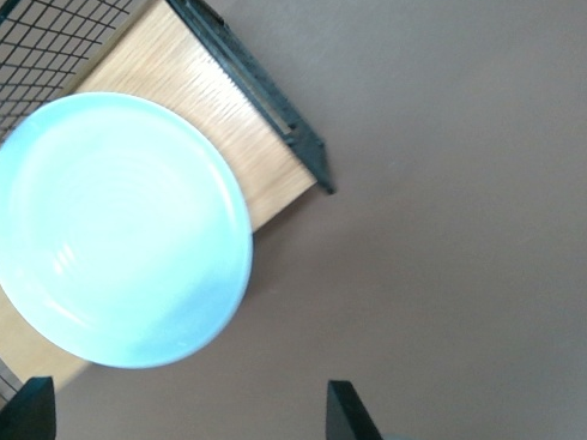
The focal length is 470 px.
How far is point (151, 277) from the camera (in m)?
0.325
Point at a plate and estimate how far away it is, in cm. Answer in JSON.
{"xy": [117, 230], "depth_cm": 32.2}
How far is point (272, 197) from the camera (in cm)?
29.5
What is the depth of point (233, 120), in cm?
29.0
